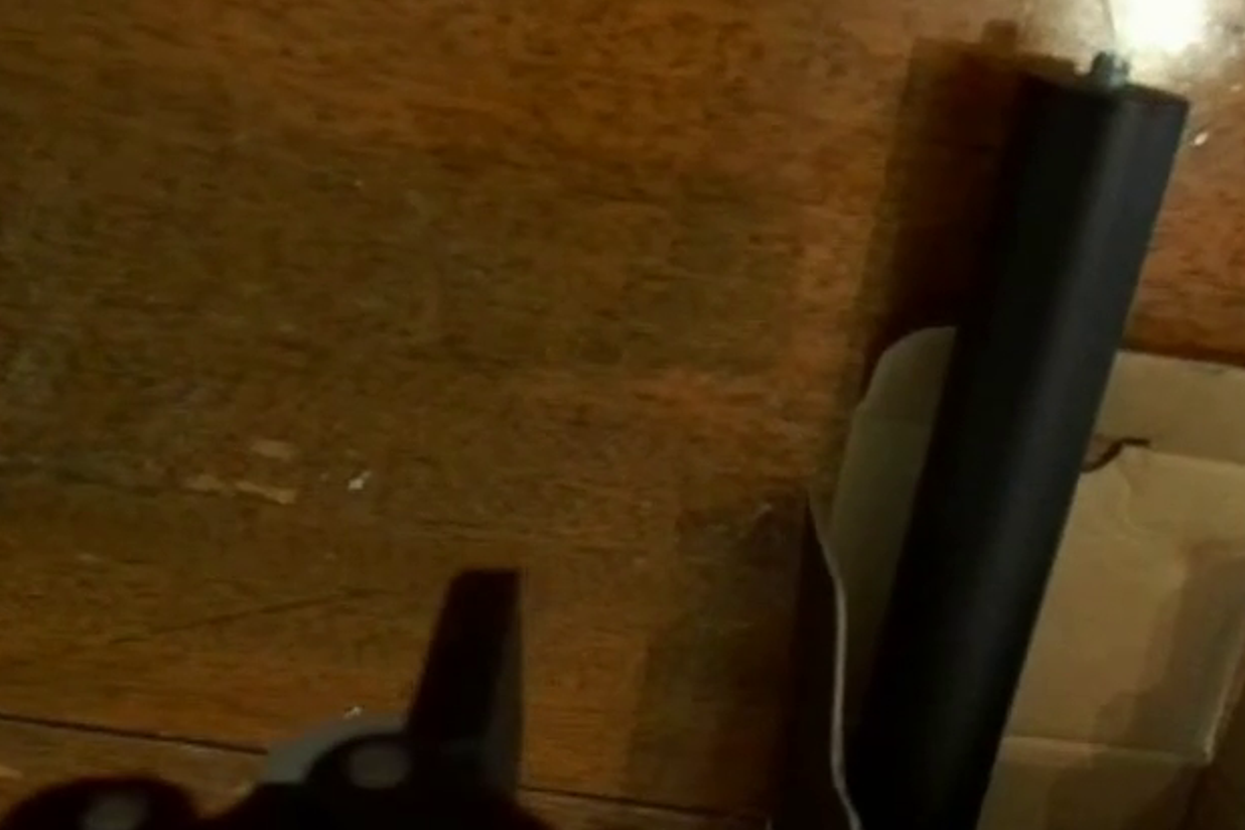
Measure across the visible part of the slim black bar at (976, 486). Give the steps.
Real size: about 2.4 cm
Endpoints: (921, 470), (1068, 513)
Size in pixels = sqrt((1068 - 921)^2 + (513 - 470)^2) = 153 px
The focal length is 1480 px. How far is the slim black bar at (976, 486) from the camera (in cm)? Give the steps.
Distance = focal length * real size / size in pixels = 1480 * 2.4 / 153 = 23.2 cm
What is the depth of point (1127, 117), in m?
0.214
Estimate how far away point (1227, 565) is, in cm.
28.0
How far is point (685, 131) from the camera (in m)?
0.247
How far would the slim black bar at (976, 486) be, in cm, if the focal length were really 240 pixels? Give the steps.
Distance = focal length * real size / size in pixels = 240 * 2.4 / 153 = 3.8 cm
